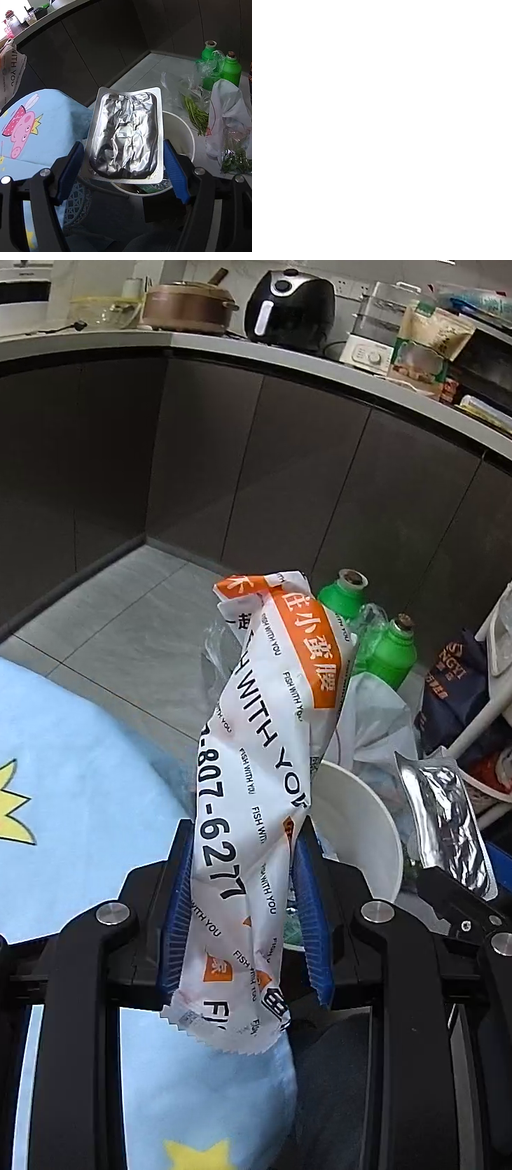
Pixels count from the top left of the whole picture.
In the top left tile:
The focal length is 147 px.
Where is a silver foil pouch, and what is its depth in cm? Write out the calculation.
Position in the image: (126, 135)
Edge pixels: (87, 135), (163, 135)
Size in the image = 163 − 87 = 76 px
True size ≈ 6.5 cm
Depth = focal length × true size ÷ size in the image = 147 × 6.5 ÷ 76 = 12.6 cm
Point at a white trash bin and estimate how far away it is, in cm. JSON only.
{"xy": [190, 137], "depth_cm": 26.8}
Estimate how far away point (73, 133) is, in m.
0.252
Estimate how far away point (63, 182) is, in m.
0.070
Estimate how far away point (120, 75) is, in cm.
134.6
